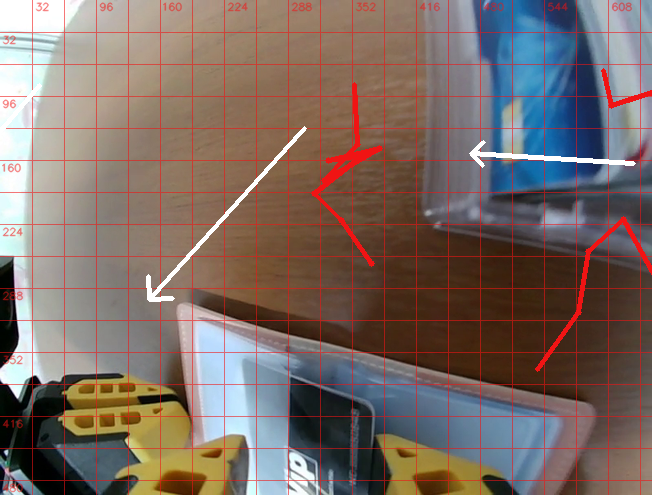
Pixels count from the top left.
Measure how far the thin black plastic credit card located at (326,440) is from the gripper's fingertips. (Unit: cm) 0.9
